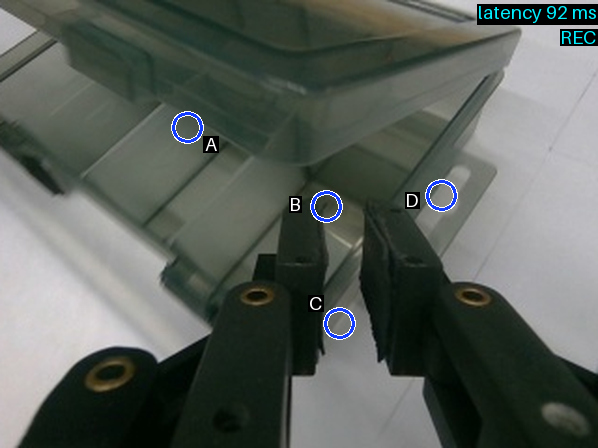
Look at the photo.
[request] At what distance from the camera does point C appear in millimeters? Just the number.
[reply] 147
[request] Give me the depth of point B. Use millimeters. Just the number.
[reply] 169
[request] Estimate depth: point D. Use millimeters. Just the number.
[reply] 130
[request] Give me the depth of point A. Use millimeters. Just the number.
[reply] 171
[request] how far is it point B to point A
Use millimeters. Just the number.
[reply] 67
